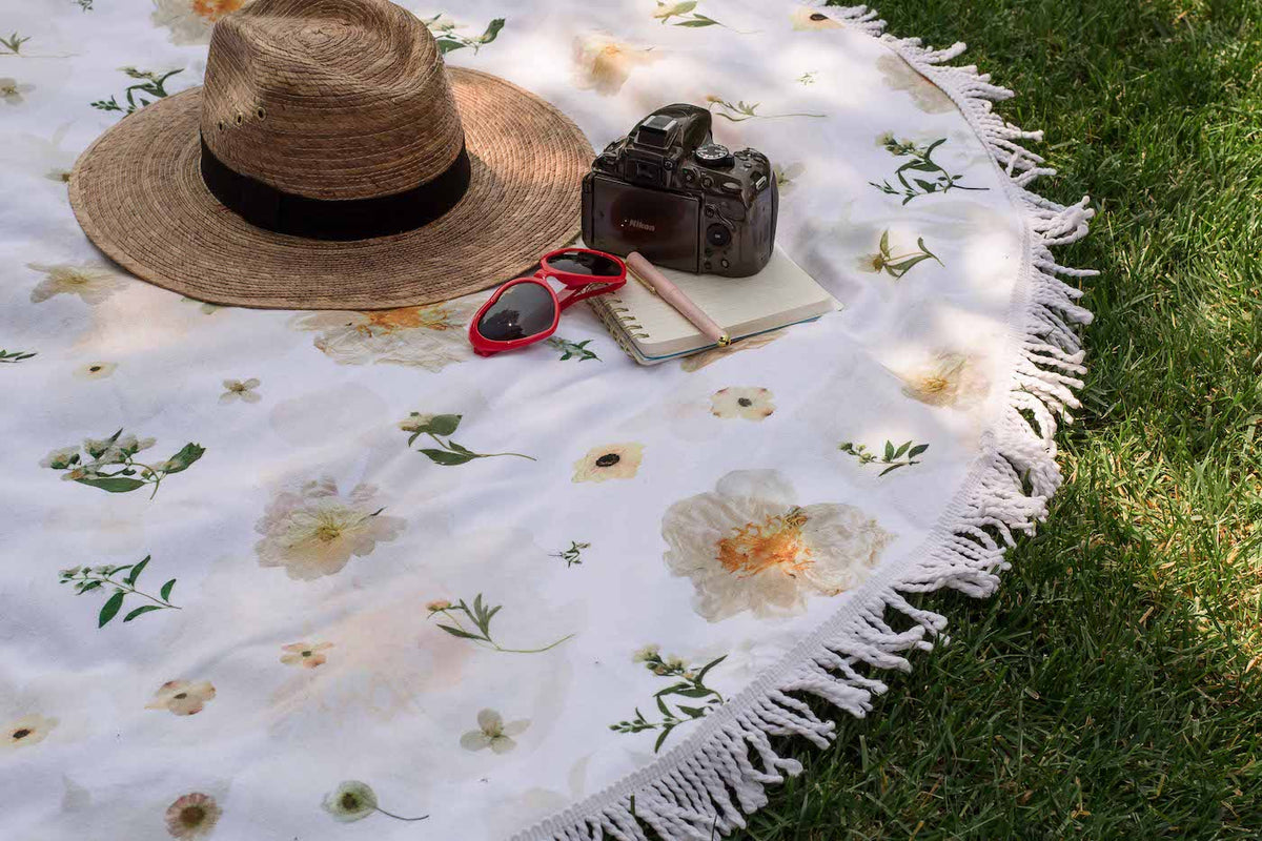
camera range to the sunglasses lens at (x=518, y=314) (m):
1.265
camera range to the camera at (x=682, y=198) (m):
1.285
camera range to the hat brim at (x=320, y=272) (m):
1.301
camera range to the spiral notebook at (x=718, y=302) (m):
1.297
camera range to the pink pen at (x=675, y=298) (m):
1.281
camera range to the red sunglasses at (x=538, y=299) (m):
1.272
